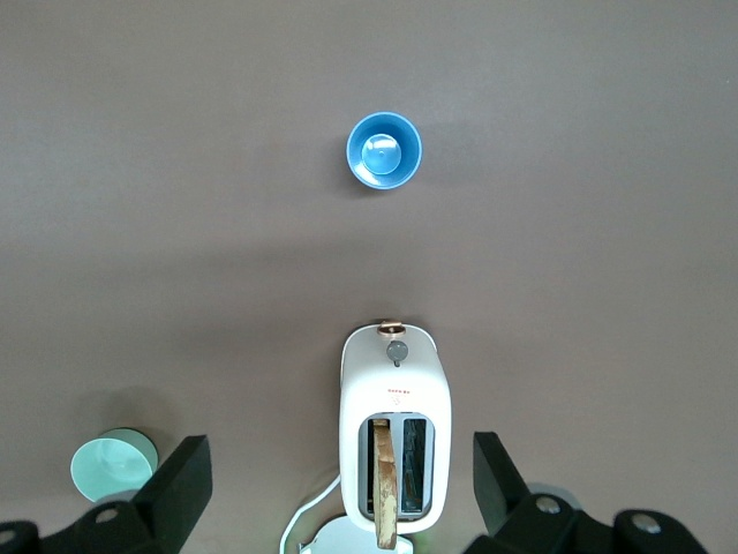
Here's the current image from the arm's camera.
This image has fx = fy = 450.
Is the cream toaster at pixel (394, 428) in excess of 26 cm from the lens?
yes

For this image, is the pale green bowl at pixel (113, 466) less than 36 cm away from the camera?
no

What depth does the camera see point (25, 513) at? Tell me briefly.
Its depth is about 74.0 cm.

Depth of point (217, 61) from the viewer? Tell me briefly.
It's about 56.5 cm away.

